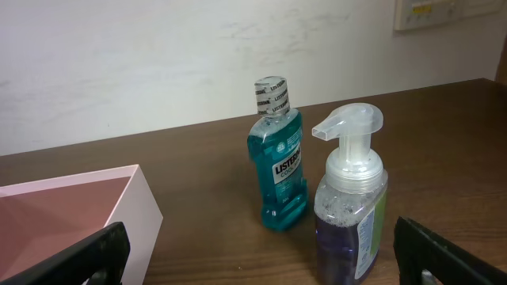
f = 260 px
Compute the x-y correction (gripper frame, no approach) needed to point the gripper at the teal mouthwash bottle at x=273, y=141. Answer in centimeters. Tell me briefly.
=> The gripper should go 2.1 centimeters right and 3.3 centimeters down.
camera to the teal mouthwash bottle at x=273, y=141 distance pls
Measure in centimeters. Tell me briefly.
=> 25.1 centimeters, roughly.
